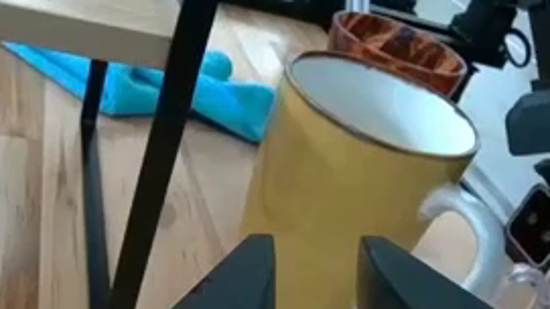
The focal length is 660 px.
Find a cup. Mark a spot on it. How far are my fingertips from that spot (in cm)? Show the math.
Where the fingertips would meet: at (327, 268), depth ≈ 11.0 cm
Cup: at (368, 149), depth ≈ 26.8 cm
Ahead = object depth − fingertip depth = 26.8 − 11.0 = 15.8 cm
Right of the fingertips ≈ 3.2 cm
Down from the fingertips ≈ -2.1 cm
Straight-line distance = √(ahead² + right² + down²) = √(15.8² + 3.2² + (-2.1)²) = 16.3 cm
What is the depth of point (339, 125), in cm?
27.0
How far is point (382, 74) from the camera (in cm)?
33.4
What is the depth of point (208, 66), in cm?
52.2
